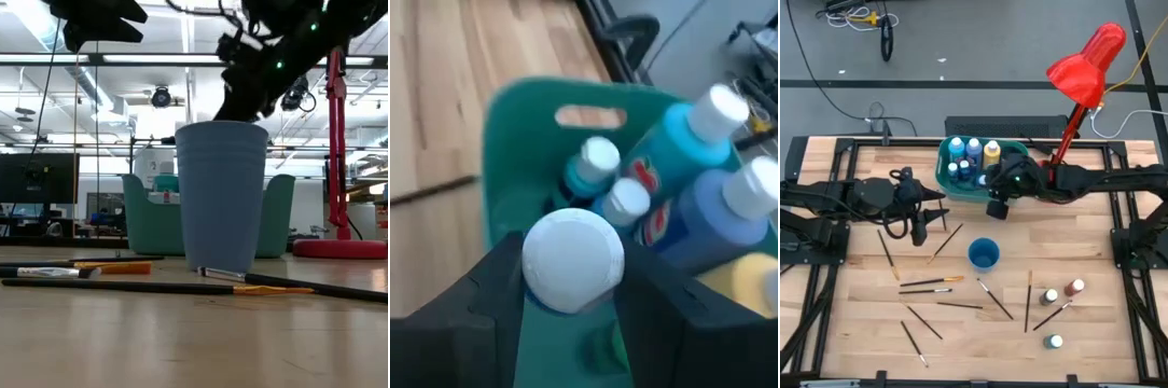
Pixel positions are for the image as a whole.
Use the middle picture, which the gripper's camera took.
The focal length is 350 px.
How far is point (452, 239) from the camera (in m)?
0.285
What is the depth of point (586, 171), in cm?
24.3
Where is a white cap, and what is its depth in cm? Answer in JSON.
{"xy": [573, 259], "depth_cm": 9.0}
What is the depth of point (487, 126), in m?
0.212
